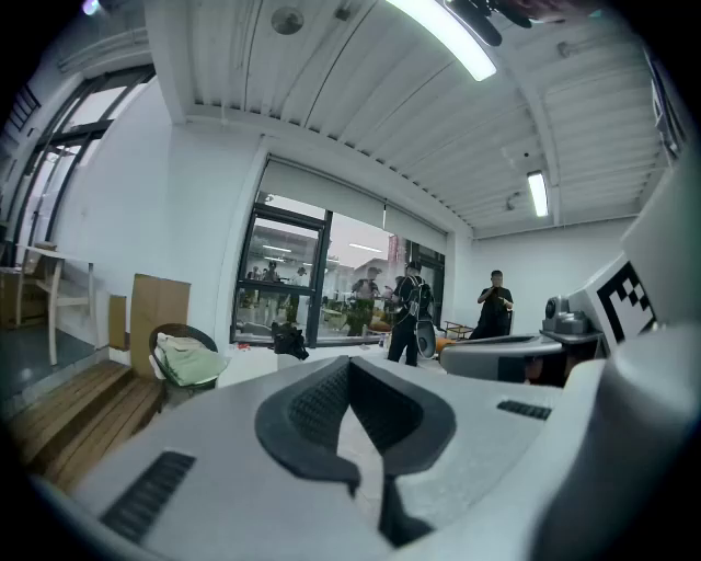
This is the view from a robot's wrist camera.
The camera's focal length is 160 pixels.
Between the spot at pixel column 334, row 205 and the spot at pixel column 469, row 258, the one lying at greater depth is the spot at pixel column 469, row 258.
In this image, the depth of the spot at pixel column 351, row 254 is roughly 2.2 meters.
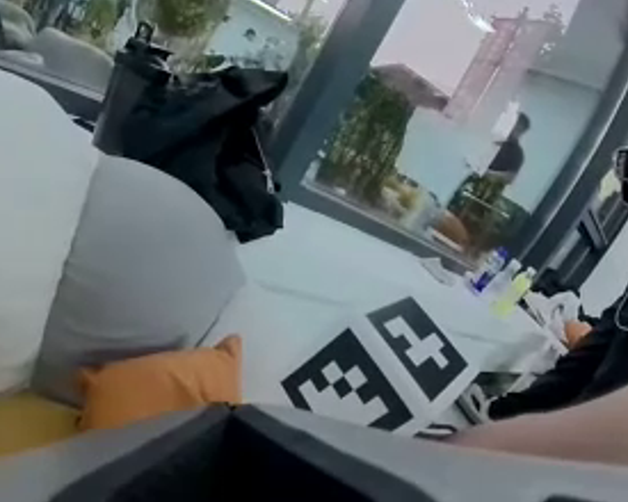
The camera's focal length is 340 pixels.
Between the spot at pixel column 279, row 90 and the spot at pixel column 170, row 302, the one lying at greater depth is the spot at pixel column 279, row 90.
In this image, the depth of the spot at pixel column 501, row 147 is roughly 1.3 meters.
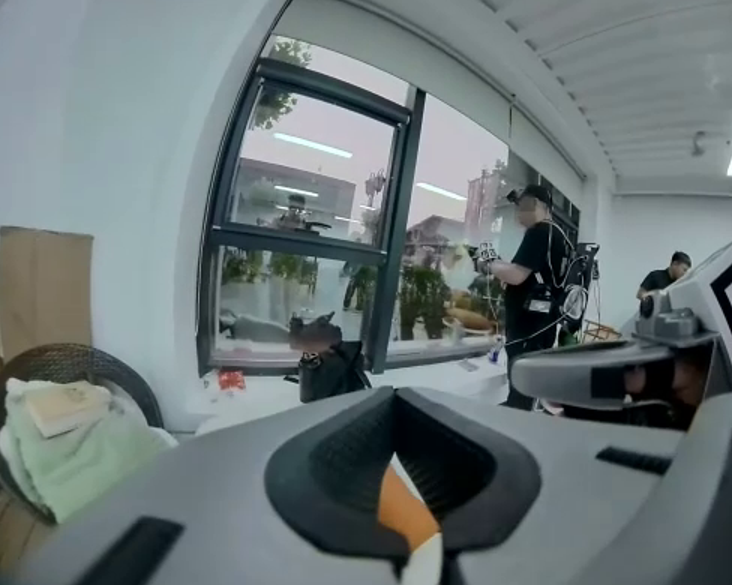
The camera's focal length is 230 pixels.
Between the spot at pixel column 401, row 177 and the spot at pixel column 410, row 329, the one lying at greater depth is the spot at pixel column 410, row 329.
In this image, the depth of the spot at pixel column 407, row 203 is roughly 1.2 meters.
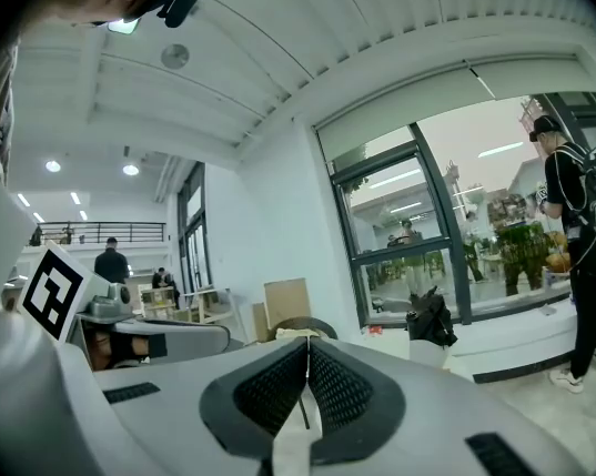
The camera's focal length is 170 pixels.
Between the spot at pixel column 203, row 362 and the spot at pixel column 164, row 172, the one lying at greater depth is the spot at pixel column 164, row 172.
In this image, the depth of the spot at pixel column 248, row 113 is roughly 1.8 meters.
